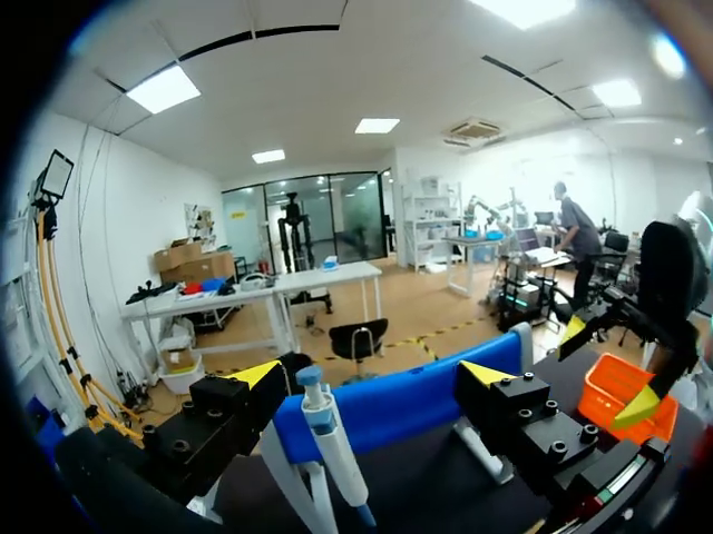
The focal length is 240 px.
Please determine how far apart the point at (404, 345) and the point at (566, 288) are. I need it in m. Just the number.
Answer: 2.706
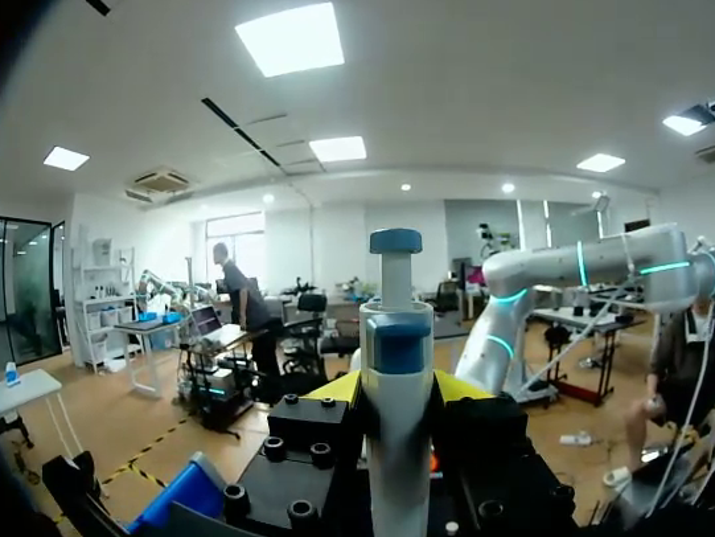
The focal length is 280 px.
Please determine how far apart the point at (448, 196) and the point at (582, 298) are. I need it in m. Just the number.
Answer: 3.077
